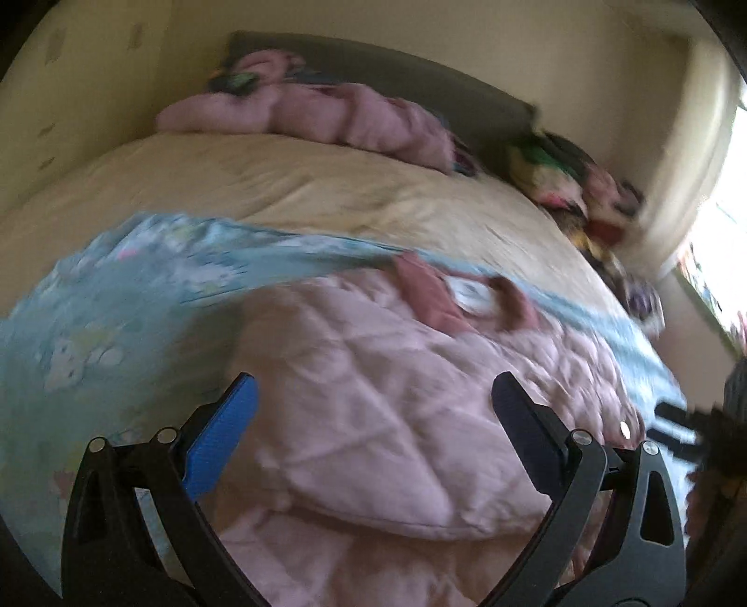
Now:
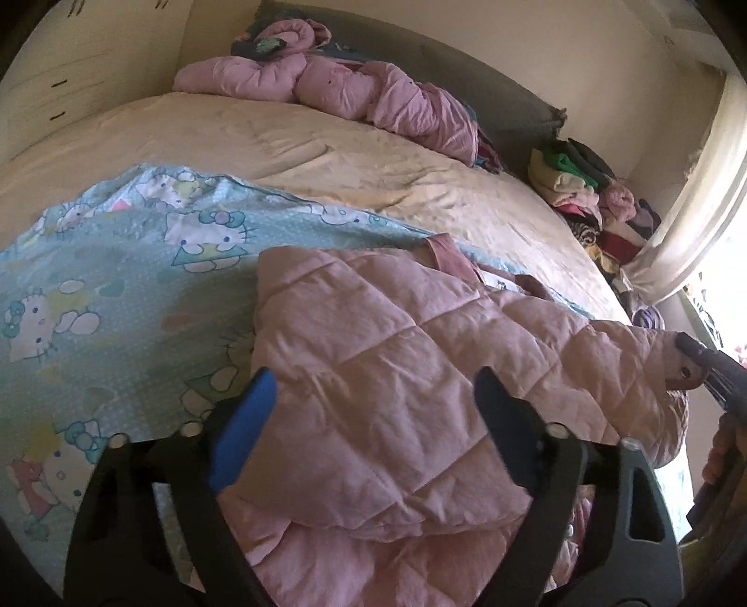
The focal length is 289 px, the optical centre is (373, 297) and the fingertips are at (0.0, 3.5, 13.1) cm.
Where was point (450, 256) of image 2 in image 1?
[416, 269]
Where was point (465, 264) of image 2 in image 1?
[430, 276]
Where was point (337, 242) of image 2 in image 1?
[317, 268]
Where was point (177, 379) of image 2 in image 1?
[193, 394]
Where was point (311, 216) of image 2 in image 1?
[292, 248]
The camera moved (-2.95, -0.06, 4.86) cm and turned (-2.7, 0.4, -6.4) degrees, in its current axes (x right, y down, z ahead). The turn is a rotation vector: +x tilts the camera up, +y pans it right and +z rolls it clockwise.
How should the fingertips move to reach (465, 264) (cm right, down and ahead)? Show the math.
Same point in image 1: (430, 276)
Lens distortion: too large to triangulate
Depth: about 31.0 cm
Right of the camera: about 10.3 cm
Down from the camera: about -3.6 cm
From the fingertips = (right, down, depth) - fingertips = (10.3, -3.6, 31.0) - (0.0, 3.5, 13.1) = (10.3, -7.1, 17.9) cm
If I closed now, would that point be between the fingertips? no
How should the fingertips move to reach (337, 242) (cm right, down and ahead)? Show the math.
Same point in image 1: (317, 268)
Lens distortion: small
Without the rotation = (317, 268) rotated by (2.7, -0.4, 6.4) degrees = (319, 248)
Parallax in x = 319 - 337 = -18 px
Pixels from centre = 319 - 373 = -54 px
Depth = (focal length * move right - pixels from centre * move ahead) / parallax = (289 * (-2.95) - (-54) * 4.86) / (-18) = (-852.55 - (-262.44)) / (-18) = -590.11 / (-18) = 32.8 cm
Right of the camera: about -4.2 cm
Down from the camera: about -6.4 cm
From the fingertips = (right, down, depth) - fingertips = (-4.2, -6.4, 32.8) - (0.0, 3.5, 13.1) = (-4.2, -9.9, 19.7) cm
If I closed now, would that point be between the fingertips? no
